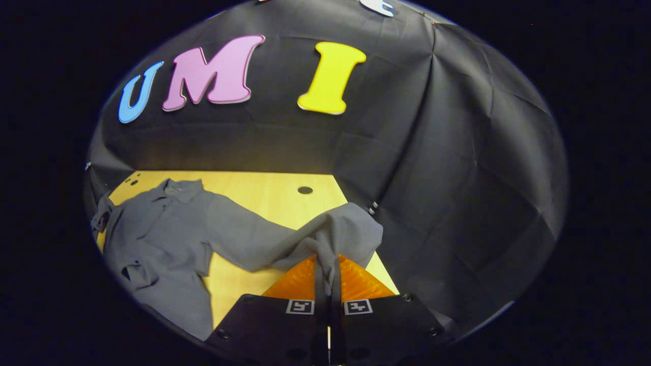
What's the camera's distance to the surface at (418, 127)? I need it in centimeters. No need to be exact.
53cm
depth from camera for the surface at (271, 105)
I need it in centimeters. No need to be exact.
44cm
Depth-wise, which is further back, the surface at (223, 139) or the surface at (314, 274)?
the surface at (223, 139)
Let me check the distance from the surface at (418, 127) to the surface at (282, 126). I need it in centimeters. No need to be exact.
52cm
